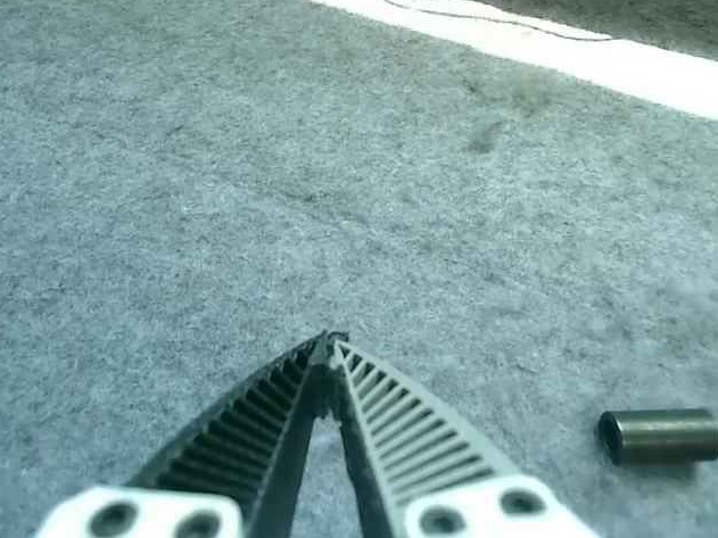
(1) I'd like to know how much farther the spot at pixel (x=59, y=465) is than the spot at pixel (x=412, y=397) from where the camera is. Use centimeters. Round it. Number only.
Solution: 8
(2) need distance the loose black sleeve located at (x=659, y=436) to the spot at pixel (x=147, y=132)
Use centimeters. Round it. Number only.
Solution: 27
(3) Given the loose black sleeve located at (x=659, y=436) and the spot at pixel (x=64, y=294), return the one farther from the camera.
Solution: spot at pixel (x=64, y=294)
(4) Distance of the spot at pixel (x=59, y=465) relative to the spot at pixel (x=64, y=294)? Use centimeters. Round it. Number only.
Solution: 7
